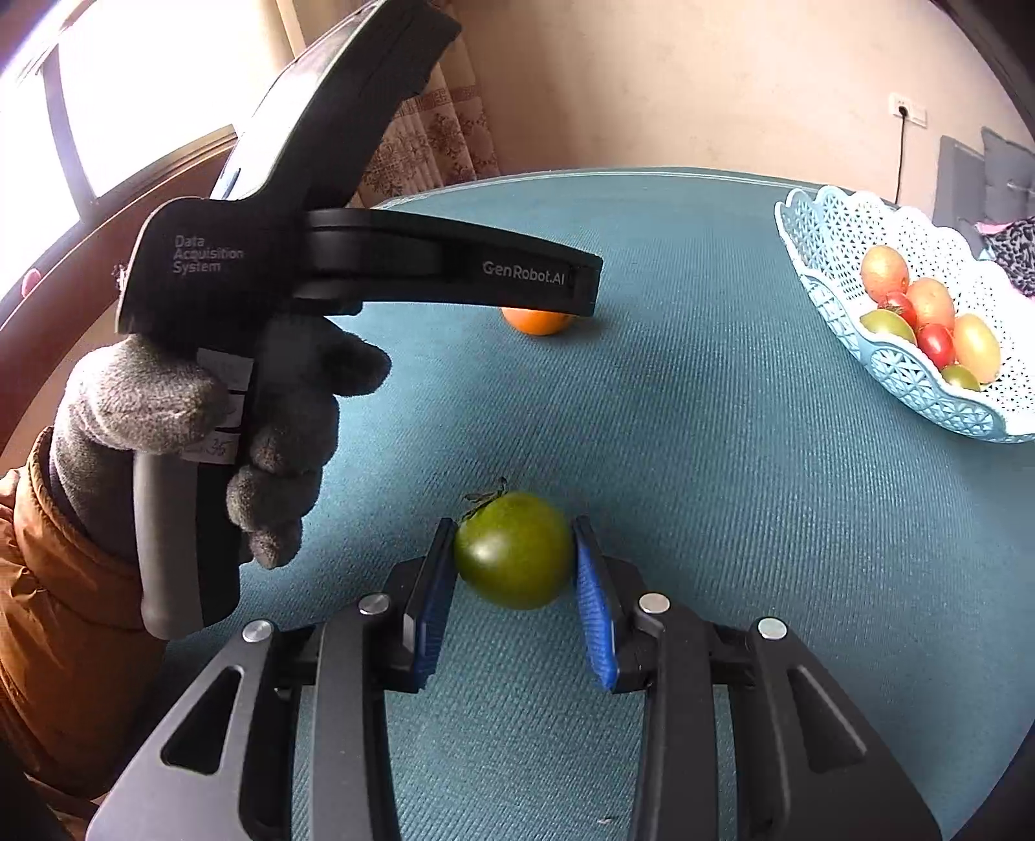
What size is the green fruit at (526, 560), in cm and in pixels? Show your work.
True span ≈ 3.3 cm
Opposite edges: (476, 510), (559, 593)
Span in the image = √((559 − 476)² + (593 − 510)²) = 117 px
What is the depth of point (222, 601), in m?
0.092
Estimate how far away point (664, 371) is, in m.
0.177
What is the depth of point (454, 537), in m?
0.112
